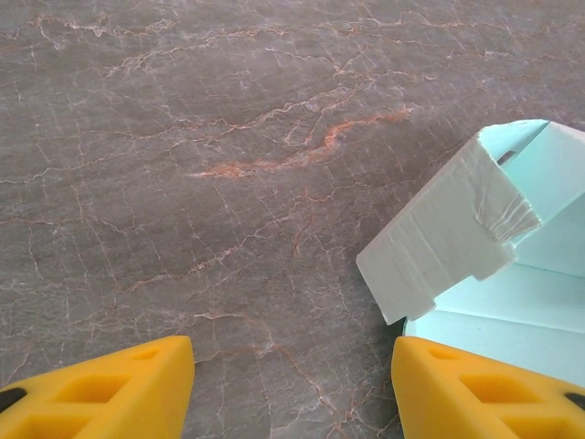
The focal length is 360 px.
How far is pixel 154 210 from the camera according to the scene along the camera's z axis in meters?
0.191

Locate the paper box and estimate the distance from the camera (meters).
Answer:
[511,310], 0.225 meters

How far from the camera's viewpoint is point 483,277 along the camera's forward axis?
136 mm

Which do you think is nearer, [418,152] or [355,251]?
[355,251]

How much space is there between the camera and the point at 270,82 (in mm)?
250

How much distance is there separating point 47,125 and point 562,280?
0.331 meters

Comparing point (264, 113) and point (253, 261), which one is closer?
point (253, 261)

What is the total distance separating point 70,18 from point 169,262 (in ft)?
0.558

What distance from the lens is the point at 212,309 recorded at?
181mm

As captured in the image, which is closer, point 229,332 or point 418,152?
point 229,332

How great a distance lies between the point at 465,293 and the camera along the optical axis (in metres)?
0.222

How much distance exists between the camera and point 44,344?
0.507 feet

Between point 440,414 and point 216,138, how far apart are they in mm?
190

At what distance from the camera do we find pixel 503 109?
1.045 feet

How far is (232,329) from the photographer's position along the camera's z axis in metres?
0.180

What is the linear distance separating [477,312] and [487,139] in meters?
0.129

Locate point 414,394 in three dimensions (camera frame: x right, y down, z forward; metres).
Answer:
(0.028, 0.039, 0.079)

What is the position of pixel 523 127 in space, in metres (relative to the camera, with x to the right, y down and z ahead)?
(0.095, -0.038, 0.144)
